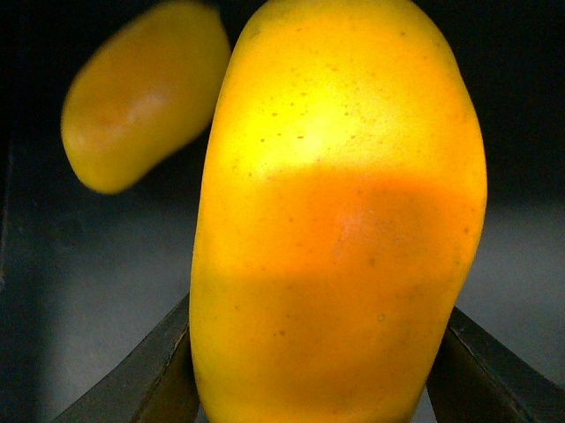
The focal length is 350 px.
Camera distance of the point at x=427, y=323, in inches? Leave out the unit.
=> 2.6
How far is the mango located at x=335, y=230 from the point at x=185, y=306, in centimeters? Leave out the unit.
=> 4.2
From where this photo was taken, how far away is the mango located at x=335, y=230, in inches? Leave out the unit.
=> 2.4
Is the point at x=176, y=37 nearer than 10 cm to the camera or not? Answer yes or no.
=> no
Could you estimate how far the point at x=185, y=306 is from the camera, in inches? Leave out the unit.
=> 3.2
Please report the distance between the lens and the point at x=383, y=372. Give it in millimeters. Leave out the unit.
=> 65
